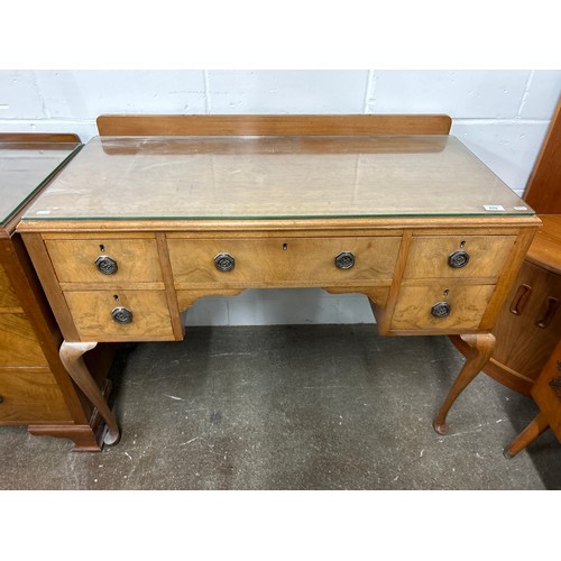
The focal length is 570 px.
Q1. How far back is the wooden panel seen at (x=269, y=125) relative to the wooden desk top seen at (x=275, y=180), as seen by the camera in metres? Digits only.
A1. 0.23

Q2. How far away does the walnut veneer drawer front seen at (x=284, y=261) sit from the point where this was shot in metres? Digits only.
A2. 1.32

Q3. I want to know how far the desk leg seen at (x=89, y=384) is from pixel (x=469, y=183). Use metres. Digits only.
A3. 1.09

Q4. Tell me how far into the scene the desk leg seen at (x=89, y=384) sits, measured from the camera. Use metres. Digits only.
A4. 1.49

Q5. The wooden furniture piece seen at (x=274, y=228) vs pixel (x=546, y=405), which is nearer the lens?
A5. wooden furniture piece seen at (x=274, y=228)

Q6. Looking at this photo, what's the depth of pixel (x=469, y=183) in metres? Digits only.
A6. 1.38

